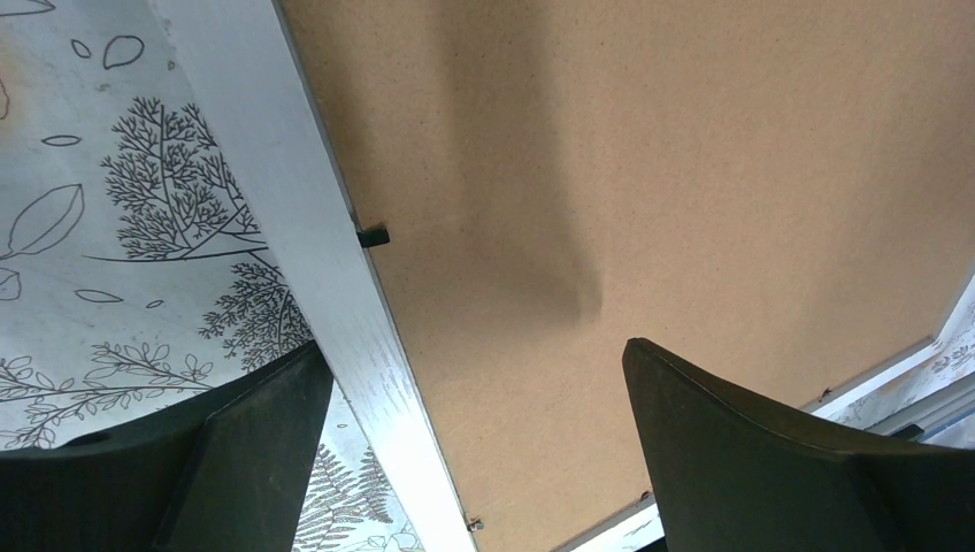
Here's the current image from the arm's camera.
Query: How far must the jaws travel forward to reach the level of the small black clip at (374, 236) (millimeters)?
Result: 6 mm
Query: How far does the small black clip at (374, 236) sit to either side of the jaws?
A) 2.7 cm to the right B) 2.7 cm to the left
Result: B) 2.7 cm to the left
